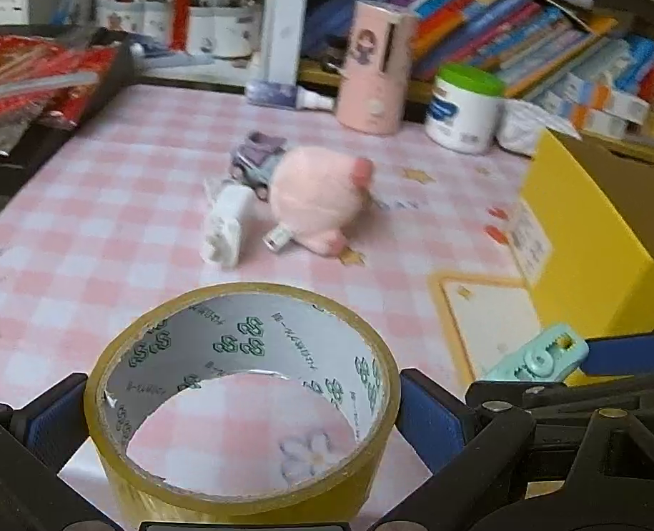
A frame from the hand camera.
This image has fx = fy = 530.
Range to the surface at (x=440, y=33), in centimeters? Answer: 77.7 cm.
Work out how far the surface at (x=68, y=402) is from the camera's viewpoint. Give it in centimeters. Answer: 11.7 cm.
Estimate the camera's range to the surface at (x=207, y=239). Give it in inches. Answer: 15.4 in.
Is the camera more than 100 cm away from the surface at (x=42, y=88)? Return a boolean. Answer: False
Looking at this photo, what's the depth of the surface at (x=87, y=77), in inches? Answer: 20.9 in.
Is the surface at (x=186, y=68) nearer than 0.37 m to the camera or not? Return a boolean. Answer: False
